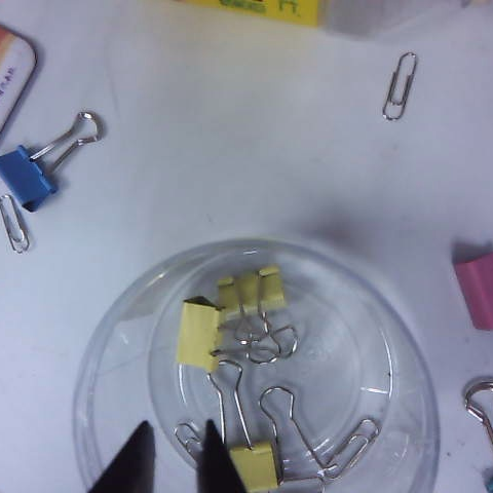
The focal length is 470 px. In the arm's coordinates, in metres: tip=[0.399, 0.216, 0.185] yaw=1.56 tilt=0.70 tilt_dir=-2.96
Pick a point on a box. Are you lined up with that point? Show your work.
Box: pixel (111, 370)
Spot straight below the gripper: (241, 369)
Error right in the picture ≈ -0.055 m
Error up in the picture ≈ -0.003 m
Picture right, in the arm's axes = (cos(yaw), sin(yaw)) = (cos(1.56), sin(1.56)) = (0.011, 1.000)
Picture up, in the arm's axes = (-sin(yaw), cos(yaw)) = (-1.000, 0.011)
Move = error right × picture right + error up × picture up = -0.055 × (0.011, 1.000) + (-0.003) × (-1.000, 0.011) = (0.002, -0.055) m
Goal = tip + move = (0.399, 0.216) + (0.002, -0.055) = (0.401, 0.161) m
Distance to move = √(0.002² + (-0.055)²) = 0.055 m
Lined up (within 0.02 m)? 0.055 ≥ 0.02, so no
